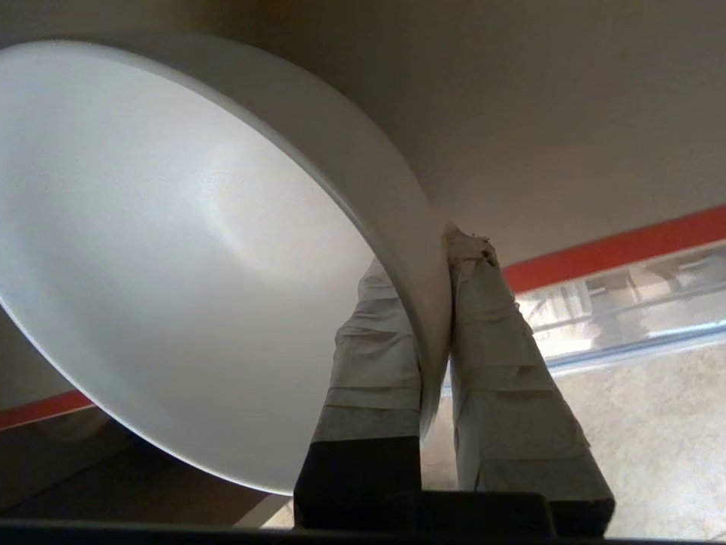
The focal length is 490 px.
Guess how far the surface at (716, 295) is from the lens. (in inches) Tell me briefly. The surface at (716, 295) is at a depth of 11.2 inches.
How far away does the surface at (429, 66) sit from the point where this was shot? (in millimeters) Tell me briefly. In camera coordinates, the surface at (429, 66) has a depth of 154 millimeters.
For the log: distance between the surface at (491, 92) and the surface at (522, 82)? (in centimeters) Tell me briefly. Measured in 3D, the distance from the surface at (491, 92) to the surface at (522, 82) is 1.0 centimeters.
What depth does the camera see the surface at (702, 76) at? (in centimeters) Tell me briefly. From the lens, the surface at (702, 76) is about 12.2 centimeters away.
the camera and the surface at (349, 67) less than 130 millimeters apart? no
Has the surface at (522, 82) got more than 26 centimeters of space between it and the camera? no
